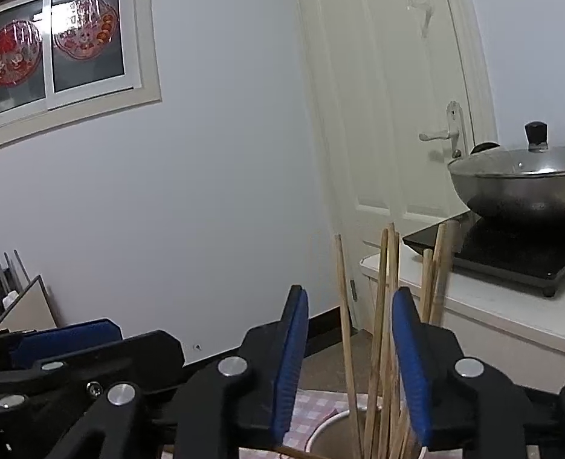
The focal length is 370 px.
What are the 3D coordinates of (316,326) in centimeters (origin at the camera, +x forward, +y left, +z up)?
(182.4, -16.2, -48.3)

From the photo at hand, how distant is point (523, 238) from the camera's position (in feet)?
1.478

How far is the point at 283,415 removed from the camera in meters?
0.080

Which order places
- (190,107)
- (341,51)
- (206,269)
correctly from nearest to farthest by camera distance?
(341,51) < (190,107) < (206,269)

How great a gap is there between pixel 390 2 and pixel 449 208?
68.3cm

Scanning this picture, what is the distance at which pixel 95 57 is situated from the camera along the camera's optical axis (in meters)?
1.389

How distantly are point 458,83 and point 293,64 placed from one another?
93.3 cm

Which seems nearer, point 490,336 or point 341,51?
point 490,336

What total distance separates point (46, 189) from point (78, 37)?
67.6 cm

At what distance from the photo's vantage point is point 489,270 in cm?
41.9

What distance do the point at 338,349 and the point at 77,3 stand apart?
2040 millimetres

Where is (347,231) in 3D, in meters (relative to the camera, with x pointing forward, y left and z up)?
(1.670, -0.290, -0.009)

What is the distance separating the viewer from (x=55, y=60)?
1.329 metres

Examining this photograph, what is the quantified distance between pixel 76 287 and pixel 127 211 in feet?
1.327

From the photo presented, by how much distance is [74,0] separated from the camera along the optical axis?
1.296 metres

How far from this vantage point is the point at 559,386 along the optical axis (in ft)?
0.972

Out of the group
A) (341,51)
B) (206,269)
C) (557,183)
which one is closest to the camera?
(557,183)

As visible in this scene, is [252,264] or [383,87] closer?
[383,87]

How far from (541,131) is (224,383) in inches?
23.54

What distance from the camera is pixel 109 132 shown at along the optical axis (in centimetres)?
139.4

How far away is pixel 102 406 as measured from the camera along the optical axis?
0.240 feet

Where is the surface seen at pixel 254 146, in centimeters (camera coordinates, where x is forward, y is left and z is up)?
(160.3, 12.6, 35.9)
